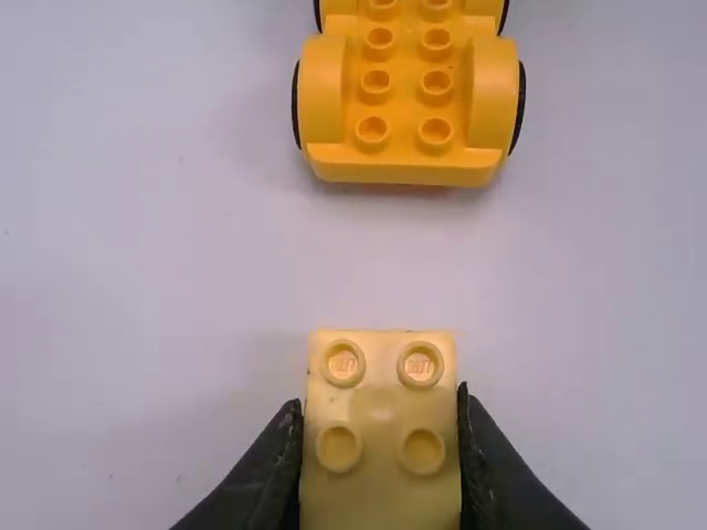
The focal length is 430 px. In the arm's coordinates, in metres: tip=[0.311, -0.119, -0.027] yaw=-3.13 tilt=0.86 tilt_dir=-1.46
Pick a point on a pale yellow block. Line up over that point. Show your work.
Pale yellow block: pixel (381, 387)
Spot straight below the gripper: (365, 425)
Error right in the image ≈ 0.005 m
Error up in the image ≈ 0.007 m
Image right, in the arm's axes = (cos(yaw), sin(yaw)) = (cos(-3.13), sin(-3.13)) = (-1.000, -0.012)
Image up, in the arm's axes = (-sin(yaw), cos(yaw)) = (0.012, -1.000)
Move = error right · image right + error up · image up = 0.005 · (-1.000, -0.012) + 0.007 · (0.012, -1.000) = (-0.005, -0.007) m
New position = tip + move = (0.311, -0.119) + (-0.005, -0.007) = (0.306, -0.126) m
Length of the move = √((-0.005)² + (-0.007)²) = 0.009 m
Already lined up (within 0.02 m)? 0.009 < 0.02, so yes
